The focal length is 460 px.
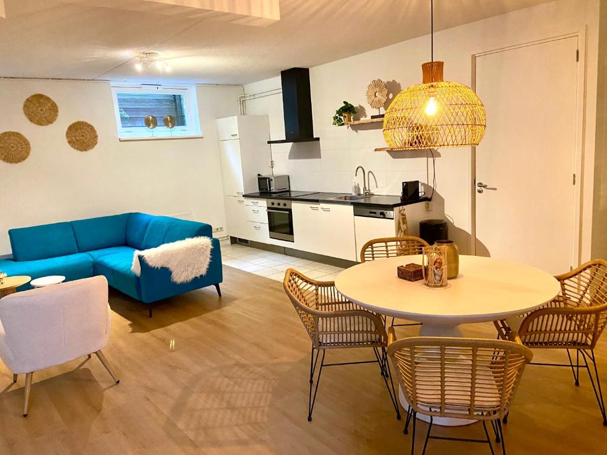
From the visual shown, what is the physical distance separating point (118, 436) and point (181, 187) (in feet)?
16.1

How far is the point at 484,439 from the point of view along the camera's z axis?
2273 mm

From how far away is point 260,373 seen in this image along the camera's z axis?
3.17 meters

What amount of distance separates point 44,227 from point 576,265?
223 inches

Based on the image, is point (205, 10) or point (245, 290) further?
point (245, 290)

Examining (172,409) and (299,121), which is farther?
(299,121)

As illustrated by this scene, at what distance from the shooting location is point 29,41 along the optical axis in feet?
12.9

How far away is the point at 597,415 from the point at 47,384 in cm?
345

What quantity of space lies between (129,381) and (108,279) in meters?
2.04

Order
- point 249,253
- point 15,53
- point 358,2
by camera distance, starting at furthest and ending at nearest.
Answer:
point 249,253
point 15,53
point 358,2

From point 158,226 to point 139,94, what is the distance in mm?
2450

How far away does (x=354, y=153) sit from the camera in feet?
19.0

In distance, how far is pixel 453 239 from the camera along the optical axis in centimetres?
488

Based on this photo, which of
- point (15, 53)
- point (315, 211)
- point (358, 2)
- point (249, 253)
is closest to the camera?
point (358, 2)

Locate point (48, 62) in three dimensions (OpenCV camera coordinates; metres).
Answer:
(-2.67, -1.73, 4.82)

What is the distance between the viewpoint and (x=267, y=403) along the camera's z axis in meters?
2.78

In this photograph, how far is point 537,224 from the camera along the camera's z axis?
4.21 metres

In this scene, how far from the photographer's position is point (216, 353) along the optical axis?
355cm

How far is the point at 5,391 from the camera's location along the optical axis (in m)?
3.17

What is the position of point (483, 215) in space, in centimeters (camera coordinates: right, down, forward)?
(181, -12, 462)

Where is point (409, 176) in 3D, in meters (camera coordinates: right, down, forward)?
(1.20, -0.58, 5.20)

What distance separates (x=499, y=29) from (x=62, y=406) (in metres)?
4.60

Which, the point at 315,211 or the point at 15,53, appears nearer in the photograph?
the point at 15,53
